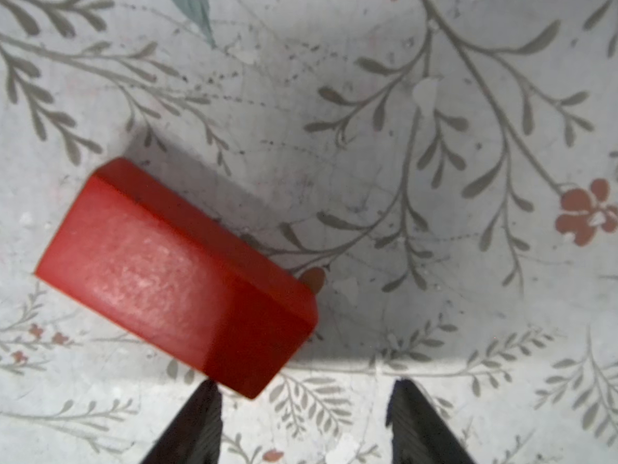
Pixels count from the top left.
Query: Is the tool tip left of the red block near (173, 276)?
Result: no
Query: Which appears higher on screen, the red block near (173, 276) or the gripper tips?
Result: the red block near (173, 276)
